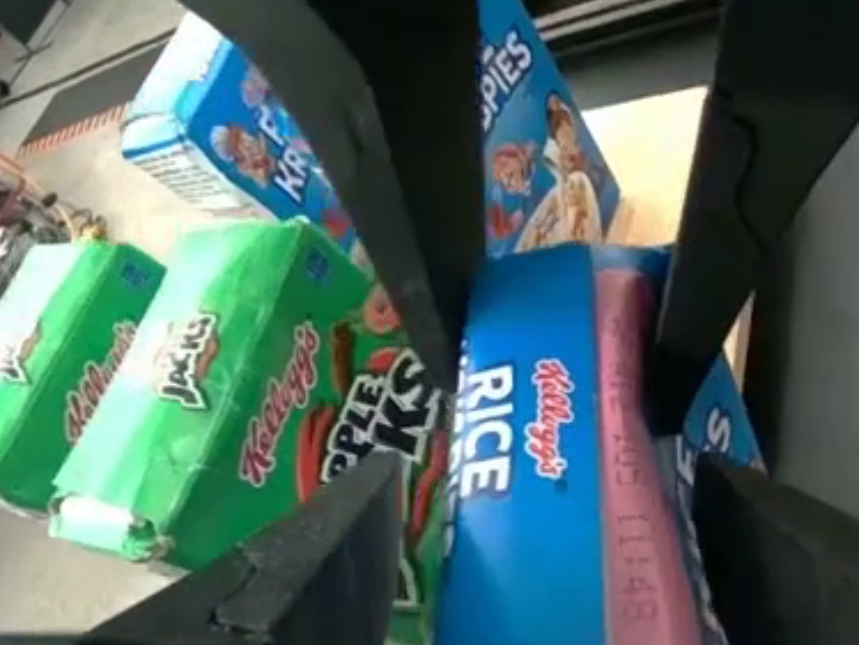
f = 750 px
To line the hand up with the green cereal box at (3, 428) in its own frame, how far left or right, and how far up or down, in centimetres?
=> Move the gripper 12.7cm left and 2.3cm down.
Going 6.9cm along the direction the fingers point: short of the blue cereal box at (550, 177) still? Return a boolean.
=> True
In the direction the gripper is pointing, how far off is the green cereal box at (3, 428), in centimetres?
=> 6.6cm along the approach axis.
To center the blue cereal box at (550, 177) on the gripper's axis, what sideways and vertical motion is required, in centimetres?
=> Shift 1.2cm right and 2.6cm up.
